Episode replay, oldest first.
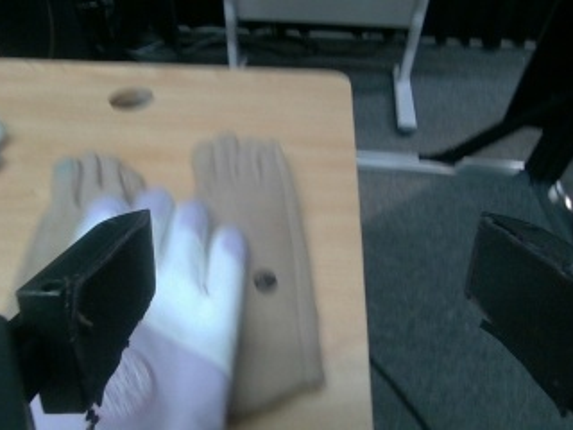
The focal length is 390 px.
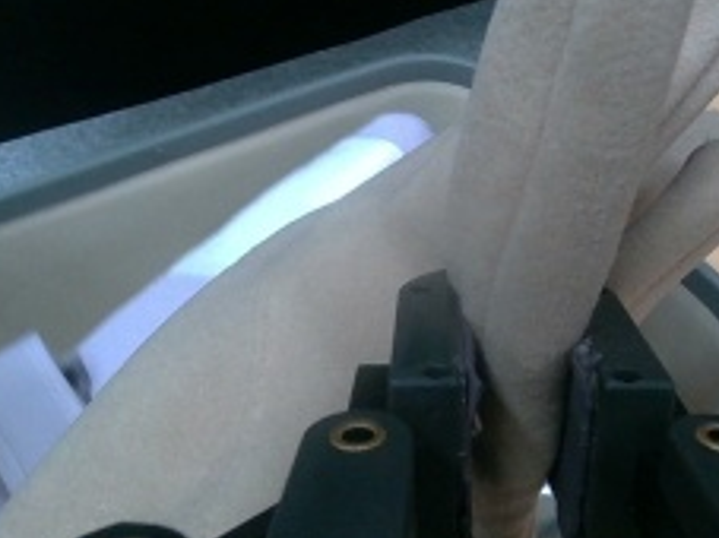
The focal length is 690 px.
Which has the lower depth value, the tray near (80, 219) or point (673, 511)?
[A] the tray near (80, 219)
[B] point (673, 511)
B
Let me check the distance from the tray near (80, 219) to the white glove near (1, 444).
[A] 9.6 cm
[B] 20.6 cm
A
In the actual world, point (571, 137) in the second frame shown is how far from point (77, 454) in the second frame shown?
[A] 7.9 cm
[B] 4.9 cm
A
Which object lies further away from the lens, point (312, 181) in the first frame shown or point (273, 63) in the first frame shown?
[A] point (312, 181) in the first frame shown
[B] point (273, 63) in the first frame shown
B
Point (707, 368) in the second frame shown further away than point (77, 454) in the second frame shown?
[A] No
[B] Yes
B
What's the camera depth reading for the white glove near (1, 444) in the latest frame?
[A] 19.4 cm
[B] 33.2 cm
A
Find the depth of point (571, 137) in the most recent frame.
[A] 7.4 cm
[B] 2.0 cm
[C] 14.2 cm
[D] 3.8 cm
A
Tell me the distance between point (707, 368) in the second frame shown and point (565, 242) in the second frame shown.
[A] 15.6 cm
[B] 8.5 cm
A
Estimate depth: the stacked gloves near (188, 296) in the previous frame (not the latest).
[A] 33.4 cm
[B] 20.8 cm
B
